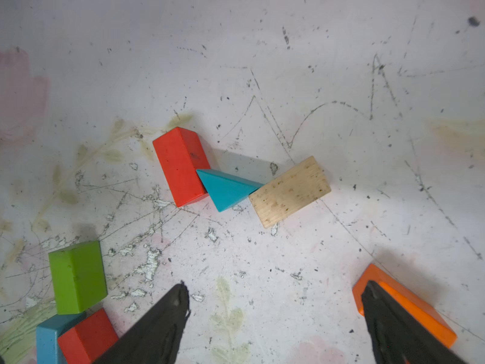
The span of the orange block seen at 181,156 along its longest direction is 0.061 m.
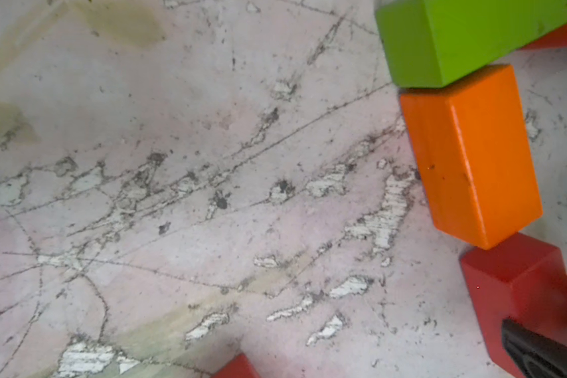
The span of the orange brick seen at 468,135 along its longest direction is 0.061 m.
